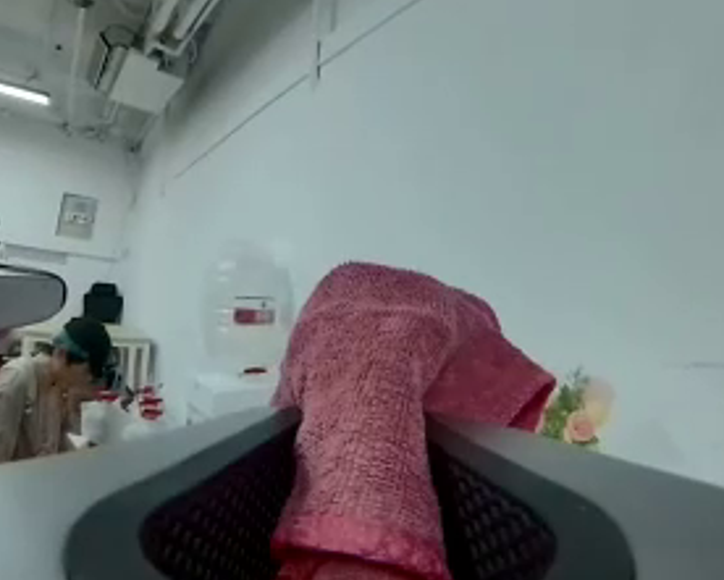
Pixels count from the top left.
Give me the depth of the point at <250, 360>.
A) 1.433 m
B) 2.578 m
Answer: A) 1.433 m
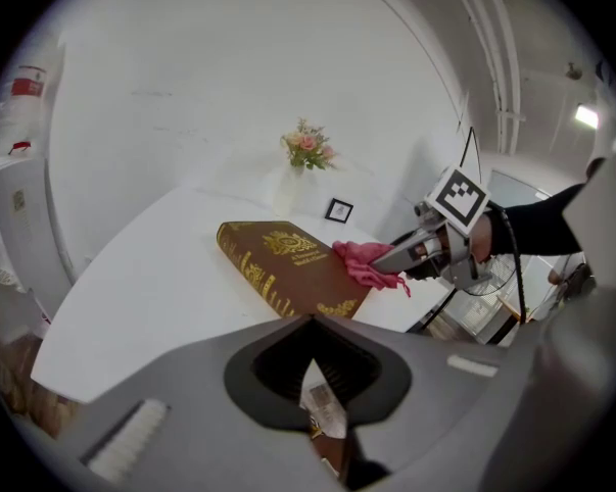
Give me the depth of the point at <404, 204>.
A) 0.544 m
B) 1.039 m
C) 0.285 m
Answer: B) 1.039 m
